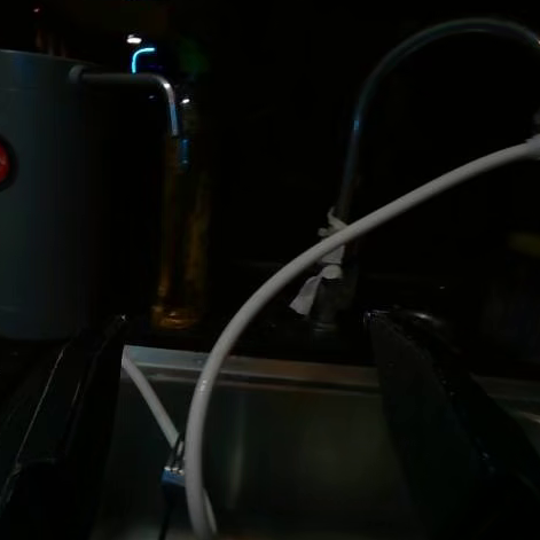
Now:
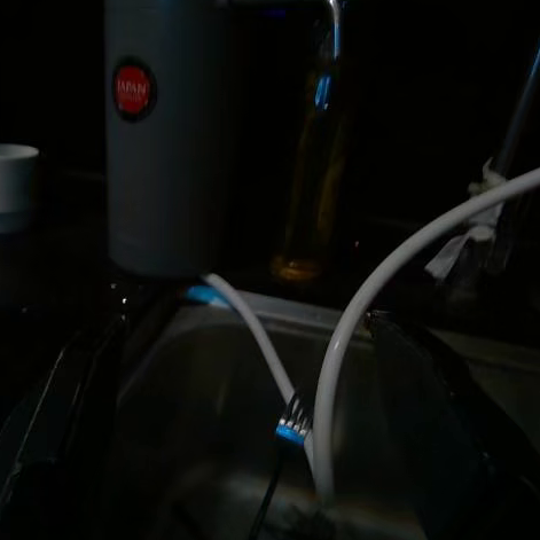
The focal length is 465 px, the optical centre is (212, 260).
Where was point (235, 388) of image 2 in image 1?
[123, 443]
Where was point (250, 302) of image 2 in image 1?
[131, 355]
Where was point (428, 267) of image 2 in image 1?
[292, 305]
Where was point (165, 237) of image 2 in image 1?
[39, 301]
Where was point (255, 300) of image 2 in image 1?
[135, 353]
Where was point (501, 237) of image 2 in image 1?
[347, 275]
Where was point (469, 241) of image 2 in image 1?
[323, 279]
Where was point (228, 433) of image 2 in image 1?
[120, 490]
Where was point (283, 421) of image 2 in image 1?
[168, 468]
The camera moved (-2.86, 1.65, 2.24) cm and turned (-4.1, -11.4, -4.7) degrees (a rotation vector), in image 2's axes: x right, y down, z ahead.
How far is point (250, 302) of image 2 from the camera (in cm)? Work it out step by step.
Same point in image 1: (131, 355)
Lens distortion: small
Corrected for the turn = (131, 355) rotated by (4.1, 11.4, 4.7) degrees = (219, 316)
Disparity in x = 219 − 250 = -31 px
Pixels from centre = 219 − 212 = 7 px
Depth = (focal length × move right − pixels from centre × move ahead) ÷ disparity = (465 × (-2.86) − 7 × 2.24) ÷ (-31) = (-1329.9 − 15.68) ÷ (-31) = -1345.58 ÷ (-31) = 43.4 cm
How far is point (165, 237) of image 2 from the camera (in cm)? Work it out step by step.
Same point in image 1: (39, 301)
Lens distortion: small
Corrected for the turn = (39, 301) rotated by (4.1, 11.4, 4.7) degrees = (137, 256)
Disparity in x = 137 − 165 = -28 px
Pixels from centre = 137 − 212 = -75 px
Depth = (focal length × move right − pixels from centre × move ahead) ÷ disparity = (465 × (-2.86) − (-75) × 2.24) ÷ (-28) = (-1329.9 − (-168)) ÷ (-28) = -1161.9 ÷ (-28) = 41.5 cm
